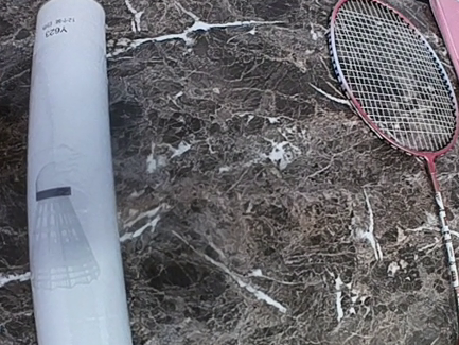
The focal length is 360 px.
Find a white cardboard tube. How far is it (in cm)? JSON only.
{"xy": [75, 258], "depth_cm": 21.9}
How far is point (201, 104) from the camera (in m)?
0.33
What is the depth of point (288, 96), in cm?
34.7
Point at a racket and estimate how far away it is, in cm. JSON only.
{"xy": [393, 79], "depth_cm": 37.7}
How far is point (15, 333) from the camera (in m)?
0.26
